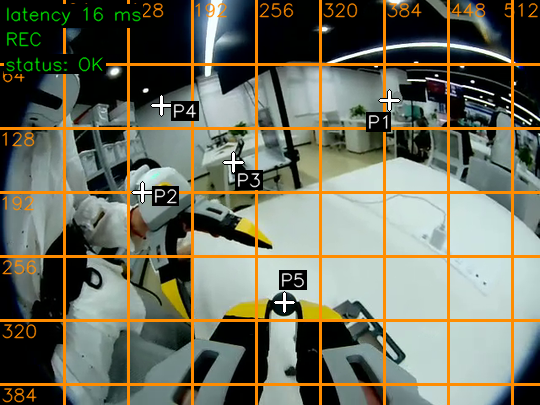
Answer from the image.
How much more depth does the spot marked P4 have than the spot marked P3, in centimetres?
228
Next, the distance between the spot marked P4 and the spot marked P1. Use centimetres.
659
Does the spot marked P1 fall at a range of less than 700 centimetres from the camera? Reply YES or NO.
YES
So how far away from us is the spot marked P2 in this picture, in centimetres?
16
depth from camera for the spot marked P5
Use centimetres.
11
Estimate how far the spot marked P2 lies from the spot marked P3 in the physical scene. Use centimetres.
63
